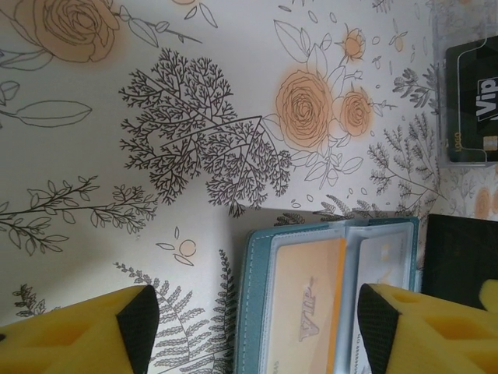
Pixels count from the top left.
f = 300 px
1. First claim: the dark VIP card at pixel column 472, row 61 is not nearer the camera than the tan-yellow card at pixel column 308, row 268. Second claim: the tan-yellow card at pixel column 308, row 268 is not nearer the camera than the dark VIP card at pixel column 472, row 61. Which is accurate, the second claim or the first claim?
the first claim
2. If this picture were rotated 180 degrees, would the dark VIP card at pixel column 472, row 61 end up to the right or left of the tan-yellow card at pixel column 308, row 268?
left
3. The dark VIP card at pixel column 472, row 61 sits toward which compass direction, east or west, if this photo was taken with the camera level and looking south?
west
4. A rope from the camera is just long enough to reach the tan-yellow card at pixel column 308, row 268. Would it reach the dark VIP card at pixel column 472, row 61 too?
no
